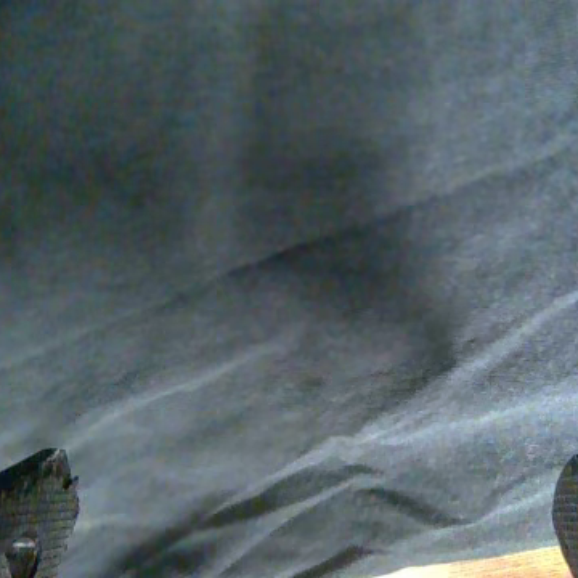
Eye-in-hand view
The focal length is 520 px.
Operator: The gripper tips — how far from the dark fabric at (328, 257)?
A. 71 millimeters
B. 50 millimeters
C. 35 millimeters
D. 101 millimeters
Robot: B
